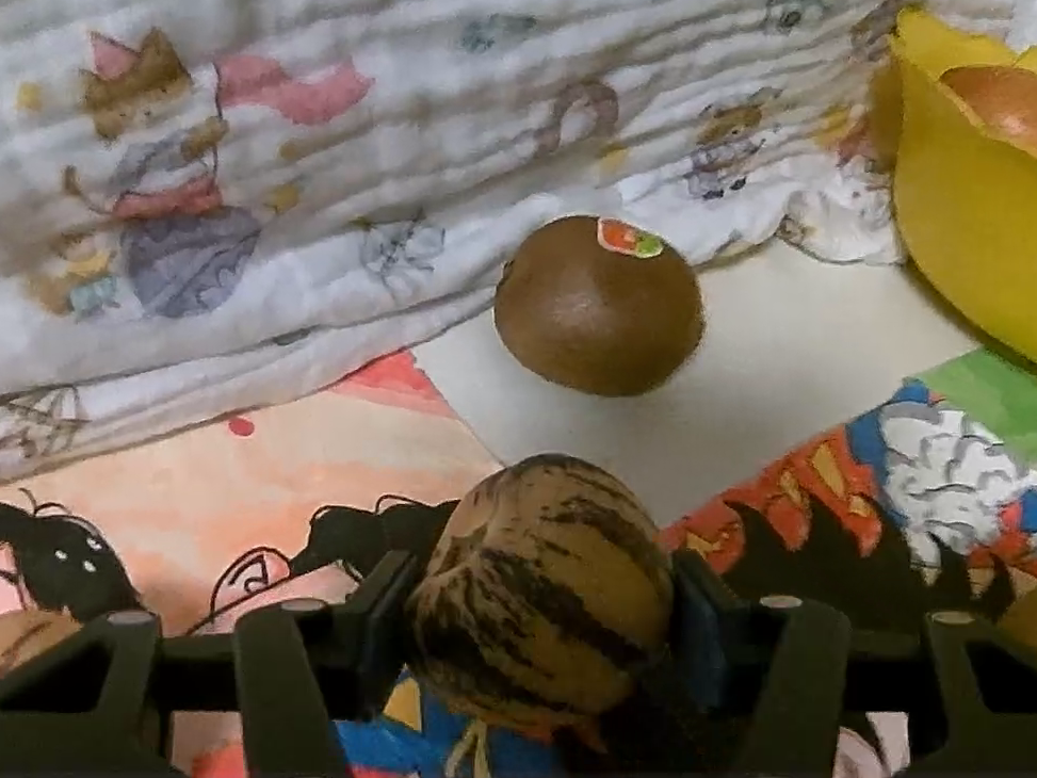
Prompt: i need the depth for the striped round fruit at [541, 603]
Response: 120 mm or so.

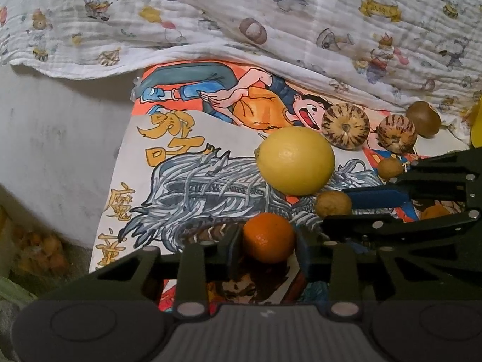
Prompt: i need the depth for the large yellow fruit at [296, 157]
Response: 192 mm or so.

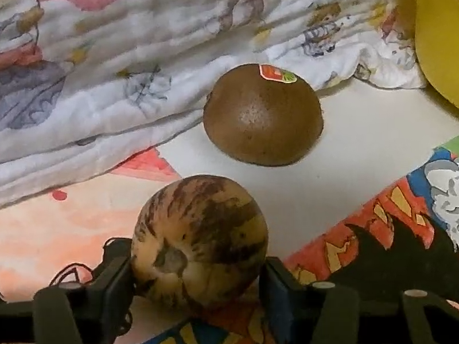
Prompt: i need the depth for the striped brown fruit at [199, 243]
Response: 130 mm or so.

